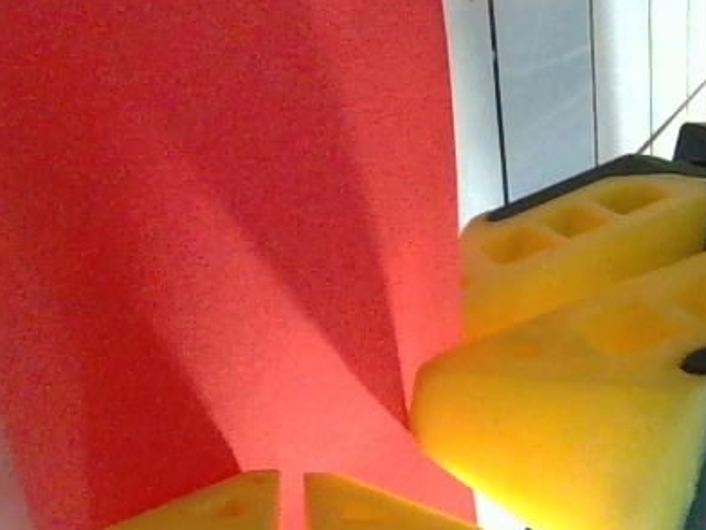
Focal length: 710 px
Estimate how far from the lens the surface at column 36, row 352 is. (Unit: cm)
9.1 cm
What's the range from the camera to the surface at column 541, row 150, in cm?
26.1 cm
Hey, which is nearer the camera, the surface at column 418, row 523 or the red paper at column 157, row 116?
the surface at column 418, row 523
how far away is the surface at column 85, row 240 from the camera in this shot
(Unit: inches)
3.6 in
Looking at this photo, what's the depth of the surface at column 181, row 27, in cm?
9.8 cm
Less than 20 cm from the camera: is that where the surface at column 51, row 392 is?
yes
